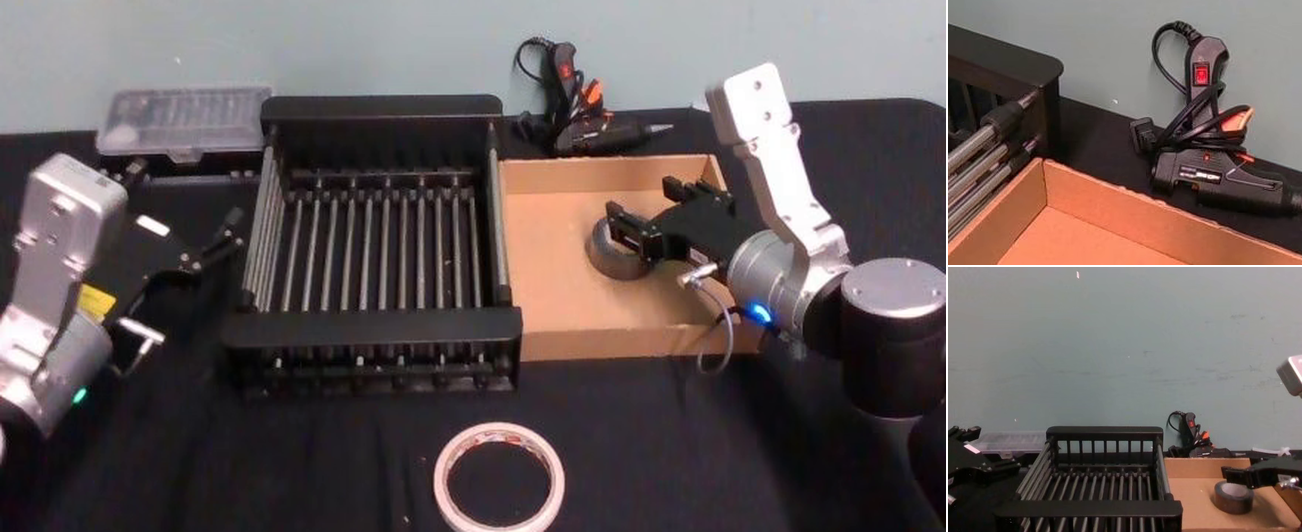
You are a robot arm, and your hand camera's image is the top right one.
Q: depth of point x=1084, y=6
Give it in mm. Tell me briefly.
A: 346 millimeters.
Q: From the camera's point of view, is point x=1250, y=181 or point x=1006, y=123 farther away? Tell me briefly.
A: Point x=1250, y=181 is further.
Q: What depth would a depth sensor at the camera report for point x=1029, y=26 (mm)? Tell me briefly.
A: 383 millimeters or so.
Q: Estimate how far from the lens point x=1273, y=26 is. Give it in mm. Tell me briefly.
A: It's 284 millimeters away.
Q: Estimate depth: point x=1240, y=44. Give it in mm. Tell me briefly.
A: That's 301 millimeters.
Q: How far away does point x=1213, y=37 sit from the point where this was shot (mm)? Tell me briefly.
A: It's 306 millimeters away.
